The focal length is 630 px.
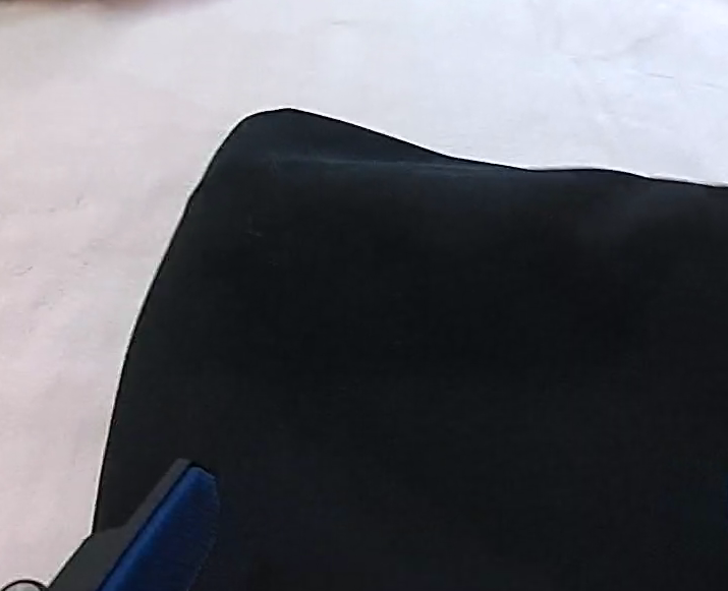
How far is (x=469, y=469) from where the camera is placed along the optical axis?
0.170 metres

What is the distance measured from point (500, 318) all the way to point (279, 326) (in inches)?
2.72

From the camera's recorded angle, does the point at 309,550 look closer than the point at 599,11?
Yes

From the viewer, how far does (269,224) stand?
0.698ft

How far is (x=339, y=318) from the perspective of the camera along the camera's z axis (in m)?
0.196

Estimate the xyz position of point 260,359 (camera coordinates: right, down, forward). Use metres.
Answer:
(-0.032, 0.019, 0.190)

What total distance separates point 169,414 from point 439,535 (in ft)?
0.279

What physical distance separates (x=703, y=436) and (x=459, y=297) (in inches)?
3.49

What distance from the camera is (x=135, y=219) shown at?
0.280 metres

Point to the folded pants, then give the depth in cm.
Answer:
(480,493), 16.6 cm

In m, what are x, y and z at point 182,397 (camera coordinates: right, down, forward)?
(-0.055, 0.030, 0.182)

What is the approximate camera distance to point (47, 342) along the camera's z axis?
0.225m

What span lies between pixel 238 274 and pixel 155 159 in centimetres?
14.7

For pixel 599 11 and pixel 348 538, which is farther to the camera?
pixel 599 11

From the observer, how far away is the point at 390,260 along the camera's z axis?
0.665 ft

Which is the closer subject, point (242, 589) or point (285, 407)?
point (242, 589)

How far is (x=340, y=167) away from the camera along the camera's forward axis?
229 mm

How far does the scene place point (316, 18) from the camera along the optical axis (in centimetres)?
47.6
